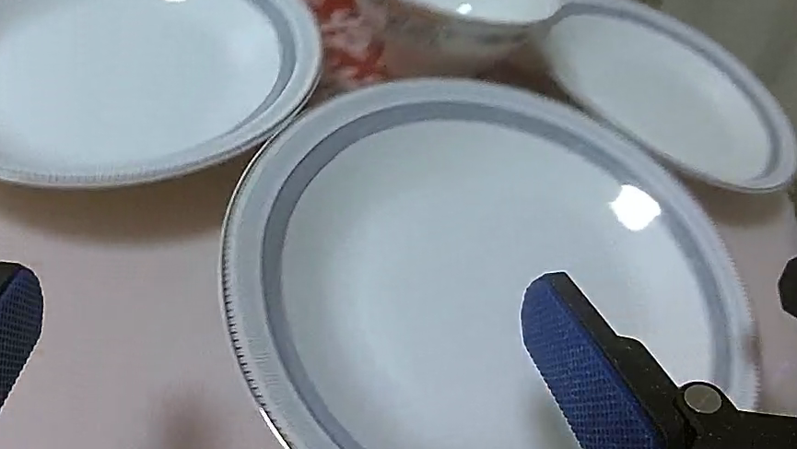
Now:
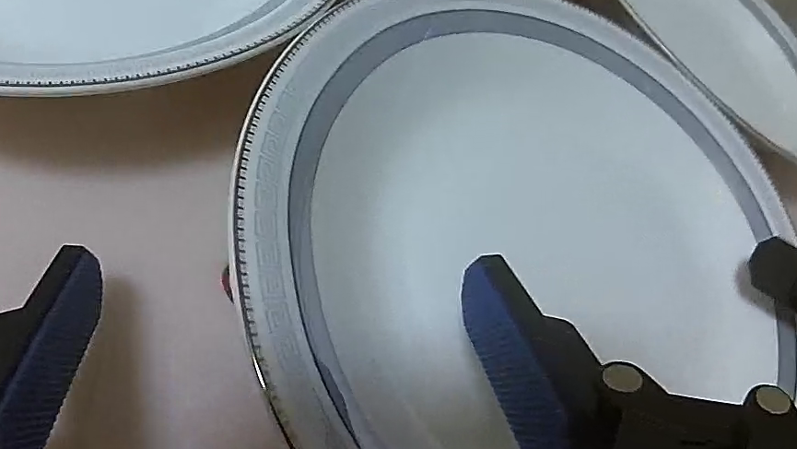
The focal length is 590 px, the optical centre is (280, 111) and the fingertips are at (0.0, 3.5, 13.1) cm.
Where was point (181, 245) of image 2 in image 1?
[199, 300]
